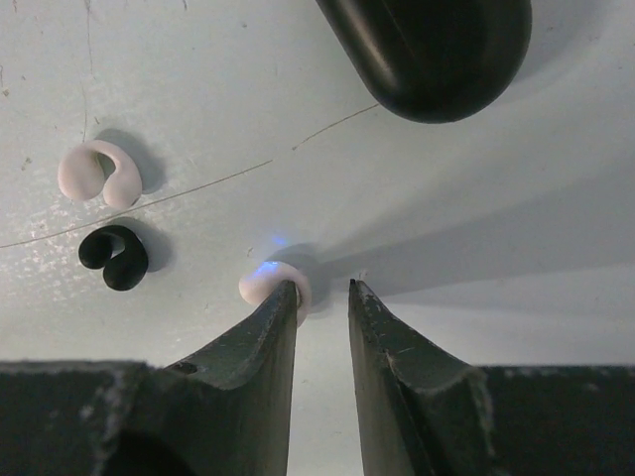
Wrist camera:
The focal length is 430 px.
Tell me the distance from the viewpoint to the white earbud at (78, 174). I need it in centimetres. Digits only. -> 14.7
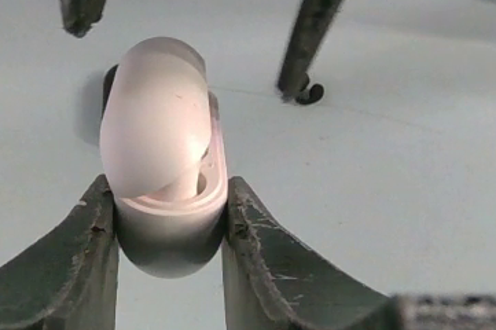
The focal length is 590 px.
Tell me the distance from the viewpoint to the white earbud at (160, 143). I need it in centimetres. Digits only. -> 12.0
